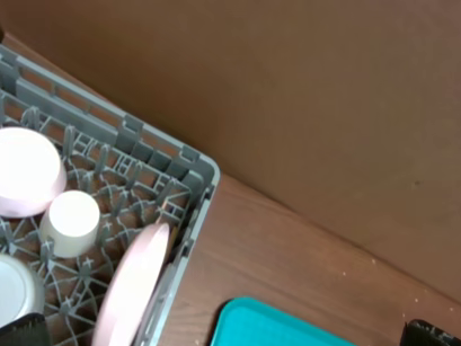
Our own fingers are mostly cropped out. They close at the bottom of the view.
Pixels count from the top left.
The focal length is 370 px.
Question: I need the distance between the fingertips and the small white cup seen at [71, 219].
Options: 10.1 in | 4.5 in | 6.7 in | 15.1 in
Answer: 15.1 in

Question: How far is the fingertip position from the plain brown board seen at [389, 111]?
Options: 16.9 in | 8.9 in
Answer: 16.9 in

